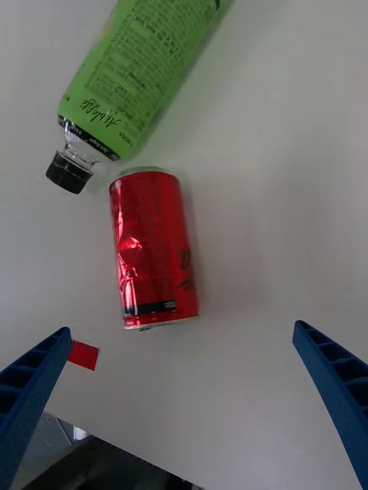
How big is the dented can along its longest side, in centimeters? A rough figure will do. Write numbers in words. ten centimetres
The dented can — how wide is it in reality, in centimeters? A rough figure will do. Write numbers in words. five centimetres
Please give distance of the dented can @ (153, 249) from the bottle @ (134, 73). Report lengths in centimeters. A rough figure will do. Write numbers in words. thirteen centimetres
